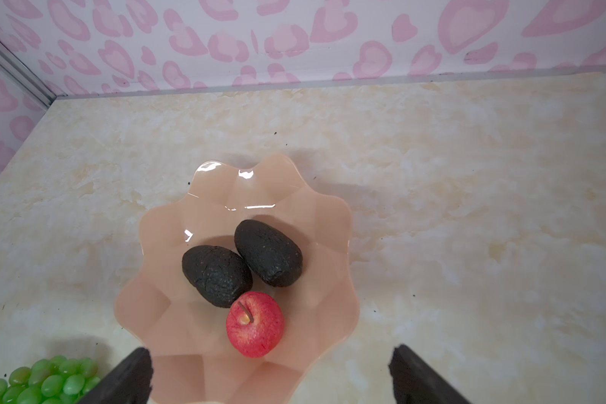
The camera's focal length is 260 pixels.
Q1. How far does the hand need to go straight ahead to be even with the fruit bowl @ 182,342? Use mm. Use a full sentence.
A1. In the gripper's forward direction, the gap from the tips to the fruit bowl @ 182,342 measures 121 millimeters.

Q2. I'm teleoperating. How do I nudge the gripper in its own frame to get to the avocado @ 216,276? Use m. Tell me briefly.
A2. Move 0.050 meters left, 0.083 meters down and 0.143 meters forward.

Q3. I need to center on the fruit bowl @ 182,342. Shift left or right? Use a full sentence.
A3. Relative to the gripper, the fruit bowl @ 182,342 is on the left.

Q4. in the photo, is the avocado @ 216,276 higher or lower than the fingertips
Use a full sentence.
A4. In the photo, the avocado @ 216,276 appears higher than the fingertips.

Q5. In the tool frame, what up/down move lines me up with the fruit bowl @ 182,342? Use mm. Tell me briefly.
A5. It's 146 millimeters down.

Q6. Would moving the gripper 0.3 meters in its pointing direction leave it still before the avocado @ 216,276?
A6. no

